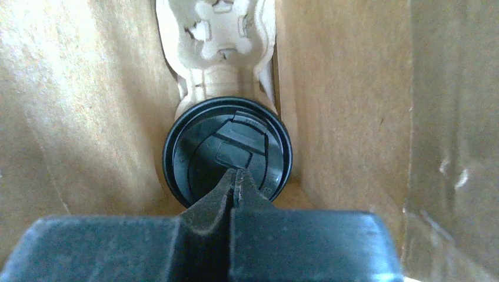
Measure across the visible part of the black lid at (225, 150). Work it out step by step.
Physical size ≈ 7.9 cm
Opposite edges: (163, 155), (290, 145)
Size in pixels = √((290 - 163)² + (155 - 145)²) = 127 px
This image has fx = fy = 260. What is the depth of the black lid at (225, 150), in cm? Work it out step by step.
Distance = focal length · physical size / size in pixels = 260 · 7.9 / 127 = 16.2 cm
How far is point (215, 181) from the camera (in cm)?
15.7
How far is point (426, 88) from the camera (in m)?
0.070
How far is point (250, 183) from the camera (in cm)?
11.7
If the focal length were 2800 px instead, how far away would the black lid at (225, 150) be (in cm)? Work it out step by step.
Distance = focal length · physical size / size in pixels = 2800 · 7.9 / 127 = 174.2 cm
